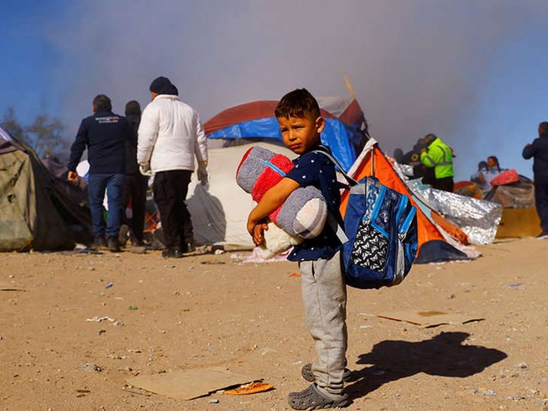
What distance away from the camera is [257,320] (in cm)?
510

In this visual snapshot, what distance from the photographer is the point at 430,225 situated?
8696 millimetres

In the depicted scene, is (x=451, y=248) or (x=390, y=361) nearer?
(x=390, y=361)

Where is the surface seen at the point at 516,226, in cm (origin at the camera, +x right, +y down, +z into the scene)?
(426, 37, 1245)

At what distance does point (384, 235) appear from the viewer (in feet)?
10.8

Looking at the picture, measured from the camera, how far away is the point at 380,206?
3346 mm

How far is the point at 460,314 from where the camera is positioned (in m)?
5.22

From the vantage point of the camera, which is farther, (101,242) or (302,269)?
(101,242)

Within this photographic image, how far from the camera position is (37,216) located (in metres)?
8.89

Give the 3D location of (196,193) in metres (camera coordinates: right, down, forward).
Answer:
(-1.18, -0.18, 10.77)

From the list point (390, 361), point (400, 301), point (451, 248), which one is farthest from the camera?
point (451, 248)

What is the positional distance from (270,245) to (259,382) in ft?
2.71

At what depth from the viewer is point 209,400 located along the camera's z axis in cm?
329

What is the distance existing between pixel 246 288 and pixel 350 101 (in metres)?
7.08

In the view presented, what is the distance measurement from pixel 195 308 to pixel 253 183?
2622 millimetres

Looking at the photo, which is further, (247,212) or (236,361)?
(247,212)

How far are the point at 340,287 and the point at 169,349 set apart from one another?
1.61 metres

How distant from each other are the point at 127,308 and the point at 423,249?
13.0ft

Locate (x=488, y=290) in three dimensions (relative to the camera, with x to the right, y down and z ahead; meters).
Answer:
(1.89, 0.75, 6.25)

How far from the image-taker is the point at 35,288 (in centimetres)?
621

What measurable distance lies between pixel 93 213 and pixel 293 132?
6.28 m

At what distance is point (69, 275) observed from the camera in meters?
6.88

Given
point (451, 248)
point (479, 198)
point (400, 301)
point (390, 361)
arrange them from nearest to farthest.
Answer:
point (390, 361)
point (400, 301)
point (451, 248)
point (479, 198)
